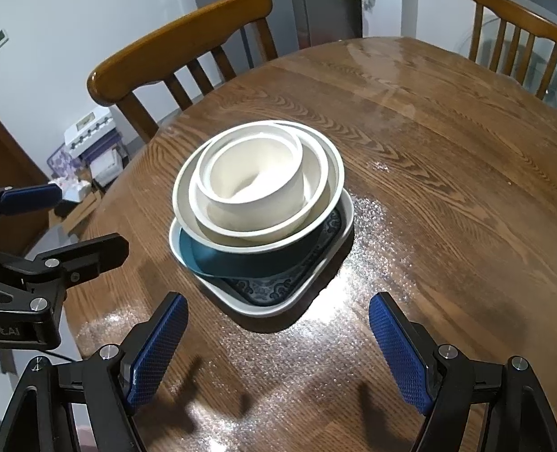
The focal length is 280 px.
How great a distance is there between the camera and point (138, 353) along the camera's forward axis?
73 mm

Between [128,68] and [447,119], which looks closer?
[447,119]

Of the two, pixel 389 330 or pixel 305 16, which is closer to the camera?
pixel 389 330

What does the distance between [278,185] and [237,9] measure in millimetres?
522

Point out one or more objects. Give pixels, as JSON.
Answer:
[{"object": "plate", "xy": [264, 304]}]

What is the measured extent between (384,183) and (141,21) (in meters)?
1.69

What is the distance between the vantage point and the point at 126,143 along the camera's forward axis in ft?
5.01

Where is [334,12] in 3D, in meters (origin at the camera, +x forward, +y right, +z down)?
(1.010, 0.265, -1.012)

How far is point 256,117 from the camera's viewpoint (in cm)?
37.2

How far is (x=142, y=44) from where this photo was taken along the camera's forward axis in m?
0.37

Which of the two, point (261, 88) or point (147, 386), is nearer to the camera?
point (147, 386)

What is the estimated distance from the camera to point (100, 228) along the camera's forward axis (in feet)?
1.02

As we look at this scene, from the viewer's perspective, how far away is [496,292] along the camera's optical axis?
0.19m

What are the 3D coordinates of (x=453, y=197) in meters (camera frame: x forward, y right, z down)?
(0.253, 0.187, -0.030)

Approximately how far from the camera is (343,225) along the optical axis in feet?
0.78

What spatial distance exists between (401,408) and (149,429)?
0.704ft

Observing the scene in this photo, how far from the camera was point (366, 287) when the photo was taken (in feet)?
0.73

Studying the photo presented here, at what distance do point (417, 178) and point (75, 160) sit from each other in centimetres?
173.4
